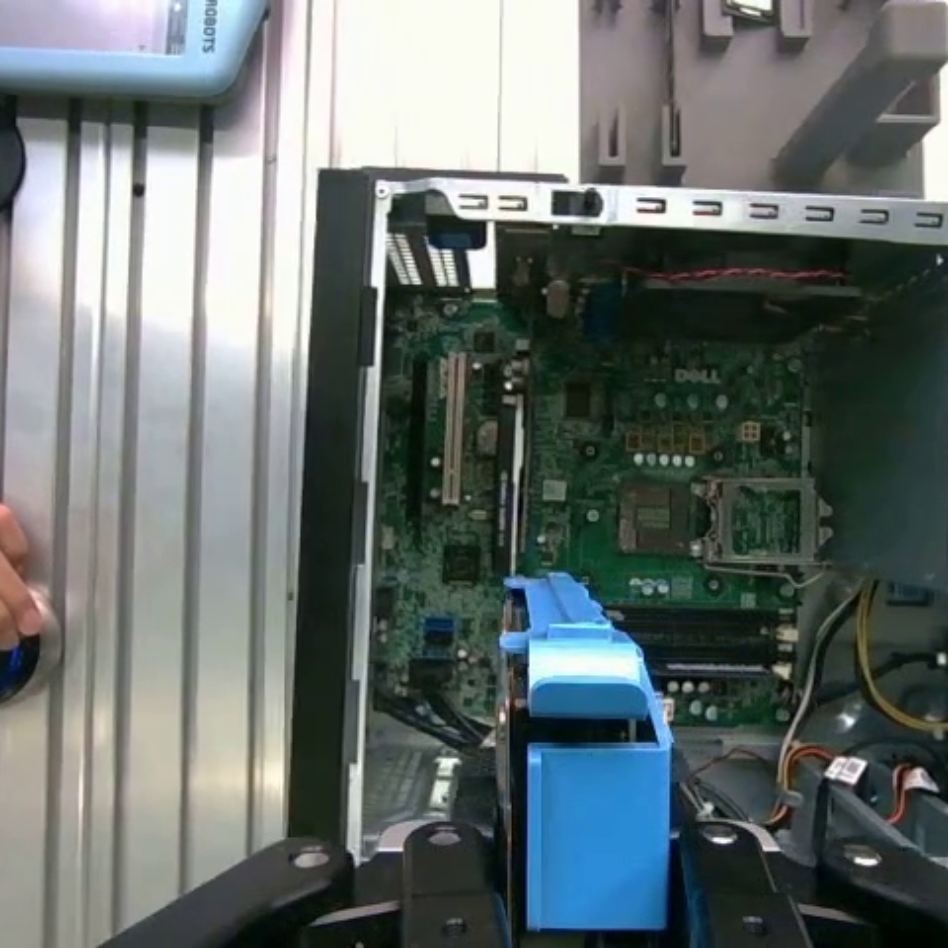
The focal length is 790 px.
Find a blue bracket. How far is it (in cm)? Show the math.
Location: (597, 798)
Edges: (527, 760), (671, 746)
Size in pixels = √((671 − 527)² + (760 − 746)²) = 145 px
Physical size ≈ 2.1 cm
Distance = focal length × physical size / size in pixels = 790 × 2.1 / 145 = 11.4 cm
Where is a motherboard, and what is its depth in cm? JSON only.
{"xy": [632, 465], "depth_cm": 45.5}
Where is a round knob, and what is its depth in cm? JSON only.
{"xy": [4, 676], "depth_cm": 43.4}
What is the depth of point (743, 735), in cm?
45.8
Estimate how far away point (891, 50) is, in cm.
33.4
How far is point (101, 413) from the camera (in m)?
0.47
